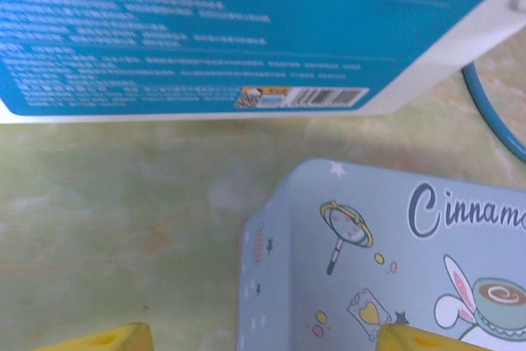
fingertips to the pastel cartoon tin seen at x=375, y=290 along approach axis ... 0.02 m.
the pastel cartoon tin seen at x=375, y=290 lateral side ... Right.
